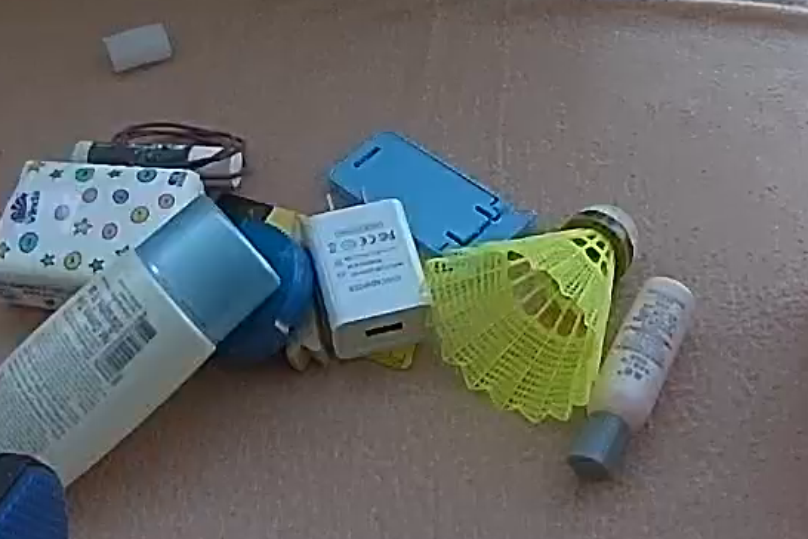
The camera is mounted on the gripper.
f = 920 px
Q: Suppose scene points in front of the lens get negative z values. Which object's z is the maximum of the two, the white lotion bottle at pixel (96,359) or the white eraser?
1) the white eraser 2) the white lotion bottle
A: 2)
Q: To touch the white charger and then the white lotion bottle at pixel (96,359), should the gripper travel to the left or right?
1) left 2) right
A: 1)
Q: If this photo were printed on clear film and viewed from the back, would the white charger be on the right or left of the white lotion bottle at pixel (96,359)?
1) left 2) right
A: 1)
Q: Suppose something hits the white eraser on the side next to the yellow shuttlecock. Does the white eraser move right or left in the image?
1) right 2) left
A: 2)
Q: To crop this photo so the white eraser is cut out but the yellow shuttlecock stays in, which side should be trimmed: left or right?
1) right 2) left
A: 2)
